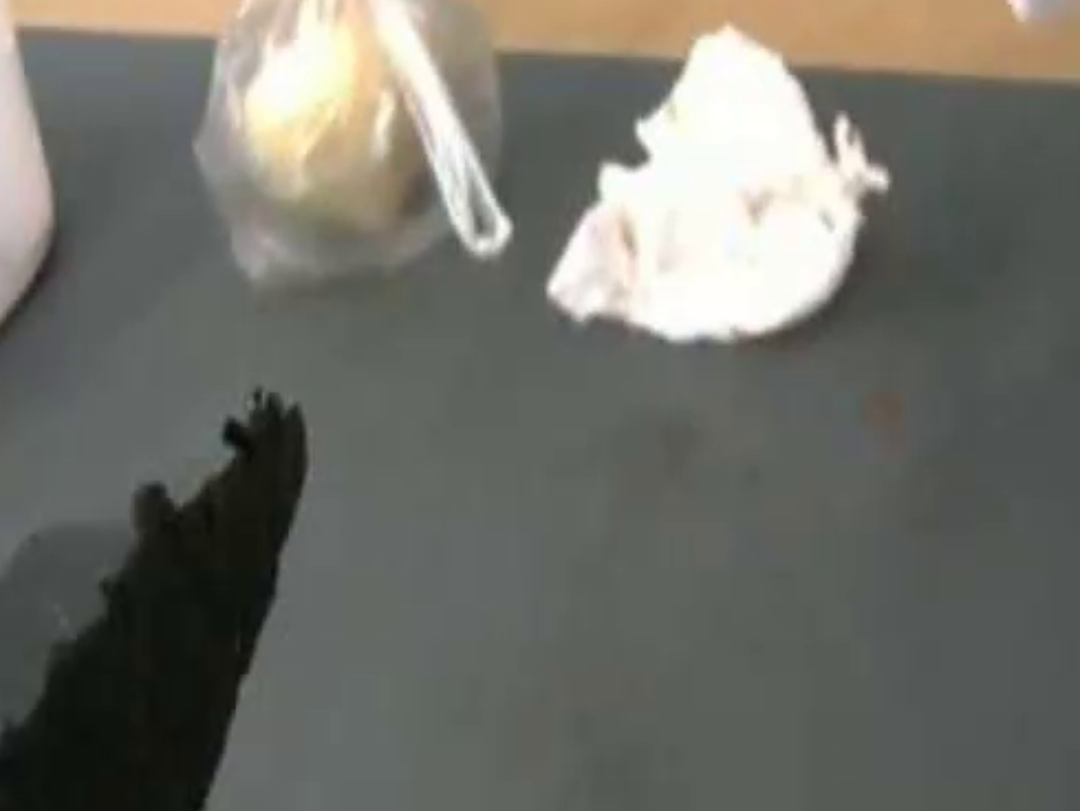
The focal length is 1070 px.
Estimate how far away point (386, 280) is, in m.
0.408
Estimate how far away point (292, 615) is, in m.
0.312
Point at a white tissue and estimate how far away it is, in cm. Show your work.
Pixel: (721, 239)
Opposite edges: (644, 162), (826, 302)
Span in pixels = sqrt((826 - 644)**2 + (302 - 162)**2) = 230 px
Actual span ~ 7.9 cm
Distance = focal length * actual span / span in pixels = 1070 * 7.9 / 230 = 36.8 cm
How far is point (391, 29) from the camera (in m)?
0.379
